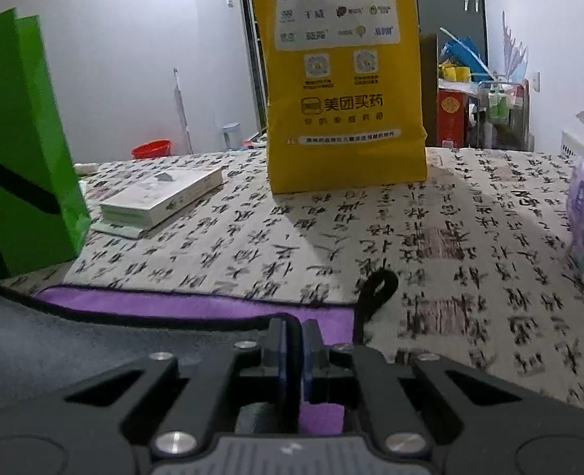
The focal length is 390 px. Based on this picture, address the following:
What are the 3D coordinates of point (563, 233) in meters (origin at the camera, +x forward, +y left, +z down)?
(0.295, -0.249, -0.004)

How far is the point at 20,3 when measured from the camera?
2560 millimetres

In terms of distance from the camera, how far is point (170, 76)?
267.0 cm

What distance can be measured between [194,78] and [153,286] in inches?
105.99

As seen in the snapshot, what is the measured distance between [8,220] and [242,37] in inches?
129.53

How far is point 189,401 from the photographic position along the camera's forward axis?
6.8cm

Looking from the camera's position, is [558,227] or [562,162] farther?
[562,162]

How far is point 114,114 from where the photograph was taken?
2.906 m

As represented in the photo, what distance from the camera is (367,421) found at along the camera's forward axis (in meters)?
0.064

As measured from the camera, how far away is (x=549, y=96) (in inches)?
49.33

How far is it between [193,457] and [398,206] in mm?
358

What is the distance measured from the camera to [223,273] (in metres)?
0.315

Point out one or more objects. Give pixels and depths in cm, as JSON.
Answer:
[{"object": "yellow paper bag", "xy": [344, 52], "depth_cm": 33.8}, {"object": "table", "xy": [484, 277], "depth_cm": 26.2}]

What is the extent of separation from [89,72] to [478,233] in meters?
3.392

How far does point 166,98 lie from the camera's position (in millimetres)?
2763

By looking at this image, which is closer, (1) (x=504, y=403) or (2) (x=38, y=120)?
(1) (x=504, y=403)

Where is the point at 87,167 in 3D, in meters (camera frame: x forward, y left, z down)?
(0.677, 0.398, -0.134)

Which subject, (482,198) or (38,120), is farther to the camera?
(482,198)
